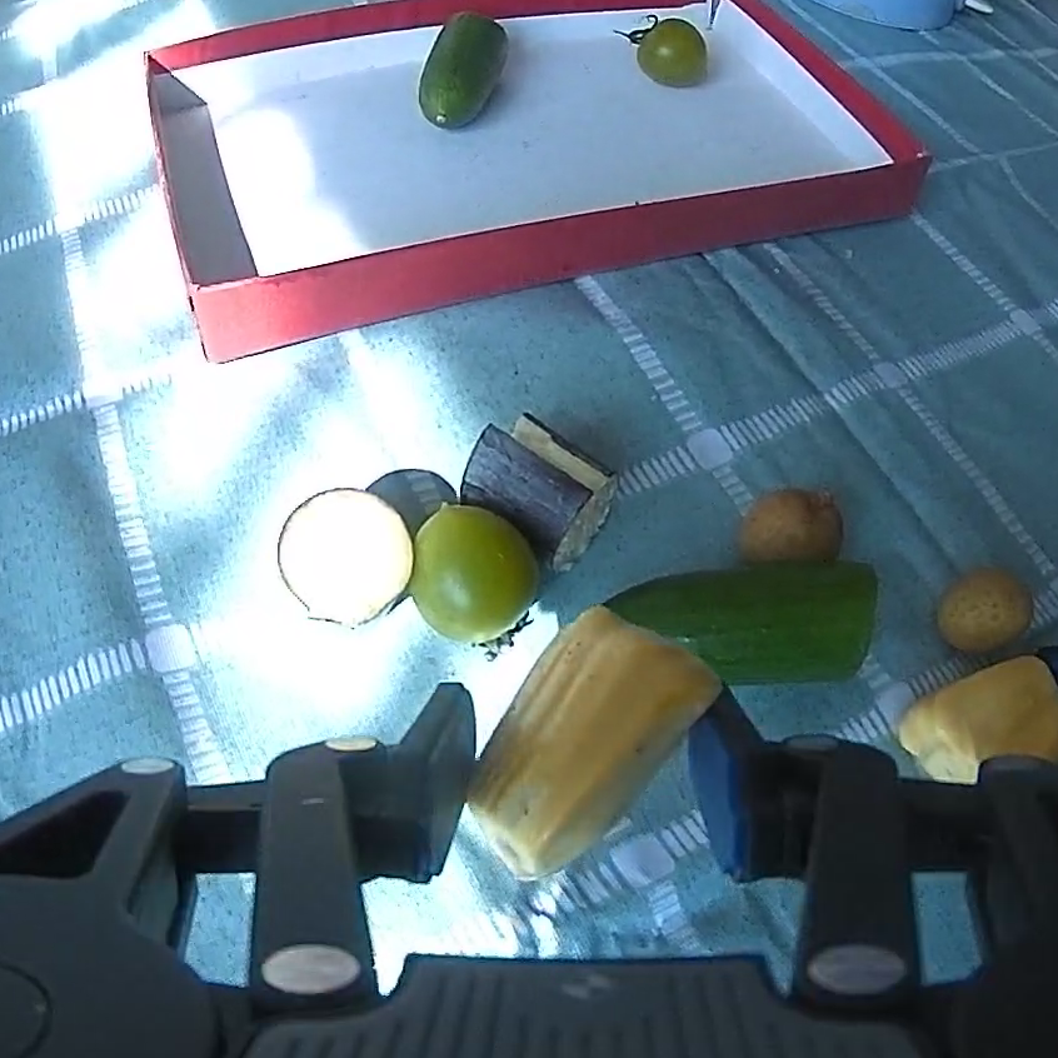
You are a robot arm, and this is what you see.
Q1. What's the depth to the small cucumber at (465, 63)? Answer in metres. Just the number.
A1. 0.378

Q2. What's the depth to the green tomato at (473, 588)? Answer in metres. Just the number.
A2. 0.236

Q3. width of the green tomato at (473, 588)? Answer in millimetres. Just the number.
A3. 33

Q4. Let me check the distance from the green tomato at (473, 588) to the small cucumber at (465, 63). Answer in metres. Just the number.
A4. 0.254

